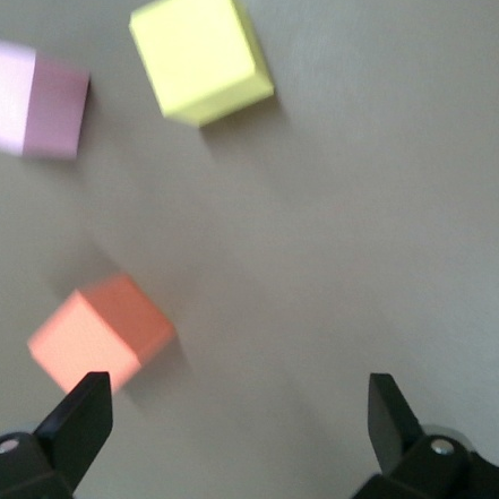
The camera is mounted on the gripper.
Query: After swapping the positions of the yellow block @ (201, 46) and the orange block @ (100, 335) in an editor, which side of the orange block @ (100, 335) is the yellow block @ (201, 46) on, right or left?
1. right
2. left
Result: 2.
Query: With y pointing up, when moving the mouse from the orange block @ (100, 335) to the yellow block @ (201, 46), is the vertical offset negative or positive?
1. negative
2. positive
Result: 2.
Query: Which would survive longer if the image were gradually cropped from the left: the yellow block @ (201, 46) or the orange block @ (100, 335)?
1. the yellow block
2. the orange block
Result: 1.
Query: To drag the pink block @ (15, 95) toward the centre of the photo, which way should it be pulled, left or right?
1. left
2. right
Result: 2.
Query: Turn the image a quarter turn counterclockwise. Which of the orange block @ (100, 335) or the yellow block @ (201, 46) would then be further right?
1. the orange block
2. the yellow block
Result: 1.
